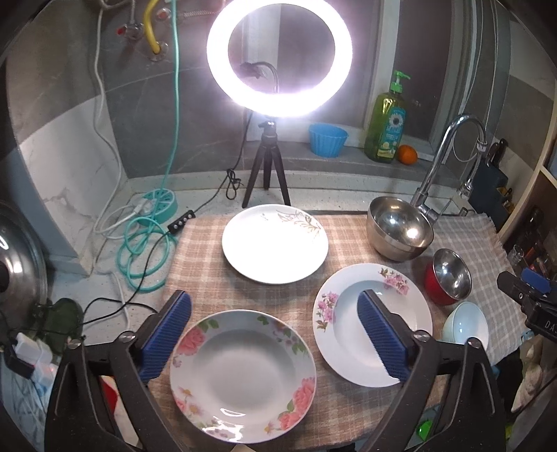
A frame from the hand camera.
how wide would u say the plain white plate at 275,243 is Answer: 18.1 cm
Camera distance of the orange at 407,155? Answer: 55.1 cm
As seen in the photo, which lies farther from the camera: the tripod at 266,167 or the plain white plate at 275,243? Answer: the tripod
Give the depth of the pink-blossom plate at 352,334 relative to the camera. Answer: 27.2 cm
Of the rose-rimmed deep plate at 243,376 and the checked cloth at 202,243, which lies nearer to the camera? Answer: the rose-rimmed deep plate
